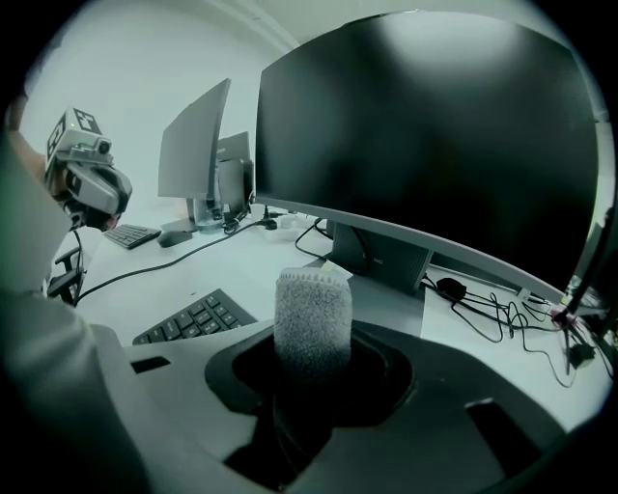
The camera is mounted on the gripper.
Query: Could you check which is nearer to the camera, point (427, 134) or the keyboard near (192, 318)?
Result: Point (427, 134)
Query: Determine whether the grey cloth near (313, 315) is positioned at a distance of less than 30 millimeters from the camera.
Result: No
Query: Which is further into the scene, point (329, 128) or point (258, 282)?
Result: Point (258, 282)
